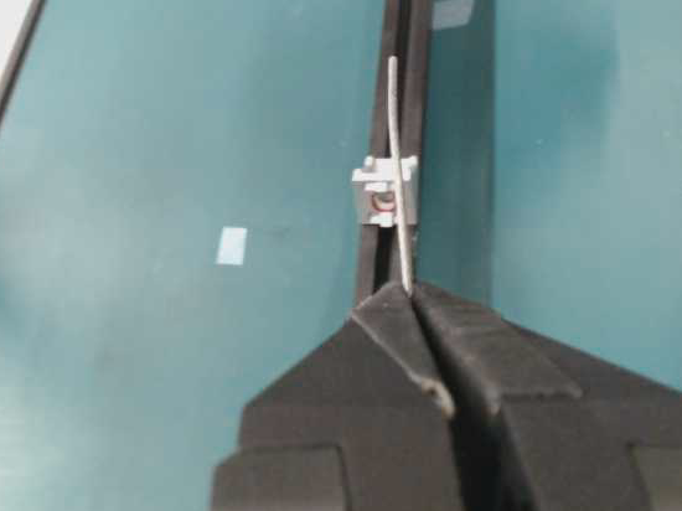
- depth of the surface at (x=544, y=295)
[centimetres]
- roughly 30.4 cm
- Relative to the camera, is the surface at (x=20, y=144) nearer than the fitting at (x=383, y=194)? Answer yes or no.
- no
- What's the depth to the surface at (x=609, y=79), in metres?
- roughly 0.355 m
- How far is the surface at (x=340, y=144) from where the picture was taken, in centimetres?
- roughly 35.7 cm
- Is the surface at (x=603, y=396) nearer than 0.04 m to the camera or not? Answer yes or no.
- no
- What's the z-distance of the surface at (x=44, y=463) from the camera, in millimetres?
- roughly 295 mm
